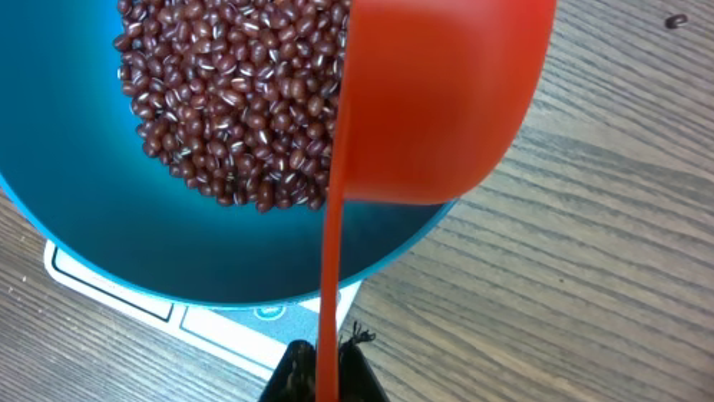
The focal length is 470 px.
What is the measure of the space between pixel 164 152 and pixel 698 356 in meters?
0.267

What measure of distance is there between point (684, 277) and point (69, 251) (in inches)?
10.35

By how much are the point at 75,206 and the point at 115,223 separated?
14 millimetres

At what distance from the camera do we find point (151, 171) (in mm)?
177

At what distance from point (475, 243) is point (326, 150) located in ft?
0.323

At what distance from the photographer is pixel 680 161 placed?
22.4 centimetres

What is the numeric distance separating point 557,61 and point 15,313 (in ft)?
1.029

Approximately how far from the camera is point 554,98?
22.3 centimetres

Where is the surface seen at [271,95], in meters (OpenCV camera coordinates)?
(-0.031, -0.038, 0.164)

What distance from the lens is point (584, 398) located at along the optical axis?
240 mm

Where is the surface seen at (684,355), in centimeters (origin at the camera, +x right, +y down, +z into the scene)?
(16.0, 7.6, 23.5)

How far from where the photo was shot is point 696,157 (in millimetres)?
223

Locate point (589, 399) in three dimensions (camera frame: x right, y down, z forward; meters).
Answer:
(0.117, 0.100, 0.240)

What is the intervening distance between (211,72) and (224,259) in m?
0.069

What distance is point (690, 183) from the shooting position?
225 mm

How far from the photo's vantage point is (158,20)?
178 millimetres

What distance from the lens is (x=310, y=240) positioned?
17.1 centimetres

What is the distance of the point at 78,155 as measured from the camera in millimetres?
159

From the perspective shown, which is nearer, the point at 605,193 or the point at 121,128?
the point at 121,128

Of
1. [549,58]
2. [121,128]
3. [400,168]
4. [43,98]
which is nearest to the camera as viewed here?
[400,168]

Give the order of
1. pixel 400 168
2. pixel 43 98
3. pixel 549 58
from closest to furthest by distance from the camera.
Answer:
pixel 400 168, pixel 43 98, pixel 549 58

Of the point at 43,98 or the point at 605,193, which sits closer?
the point at 43,98

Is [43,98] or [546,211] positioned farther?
[546,211]
